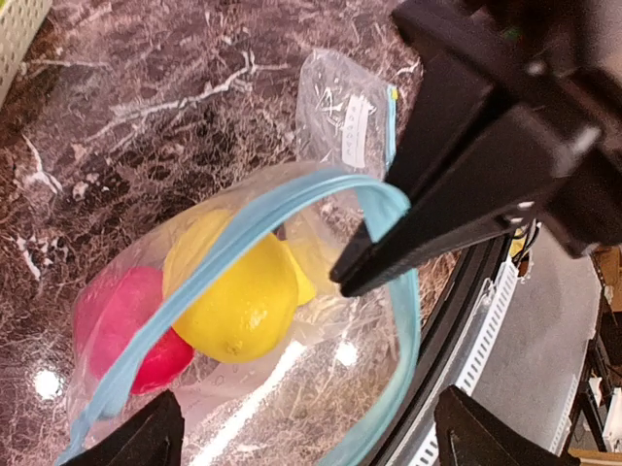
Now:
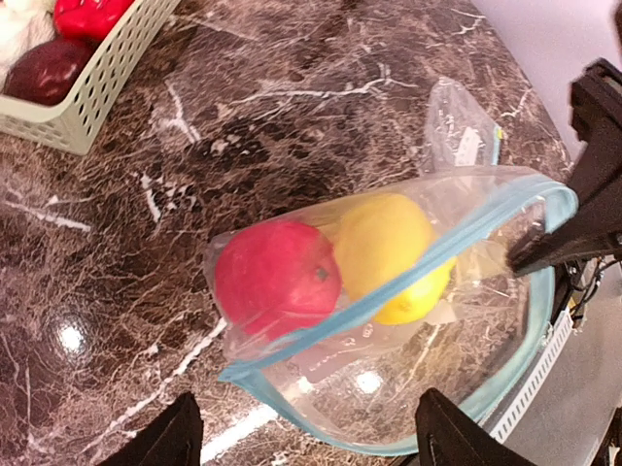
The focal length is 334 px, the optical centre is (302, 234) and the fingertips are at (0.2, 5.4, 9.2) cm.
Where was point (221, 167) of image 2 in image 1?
[85, 210]
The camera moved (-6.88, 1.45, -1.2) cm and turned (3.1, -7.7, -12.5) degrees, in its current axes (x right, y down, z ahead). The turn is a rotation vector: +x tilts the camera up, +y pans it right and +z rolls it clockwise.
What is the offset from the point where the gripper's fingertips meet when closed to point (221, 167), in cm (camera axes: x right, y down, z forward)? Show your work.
In image 1: (85, 210)
Lens distortion: too large to triangulate
Estimated depth ~ 26.1 cm
Right of the camera ~ -6.6 cm
Down from the camera ~ -5.4 cm
Offset = (right, down, depth) - fingertips = (-6.6, -5.4, 26.1) - (0.2, 5.4, 9.2) = (-6.8, -10.8, 16.9) cm
If I closed now, would that point be between the fingertips? no
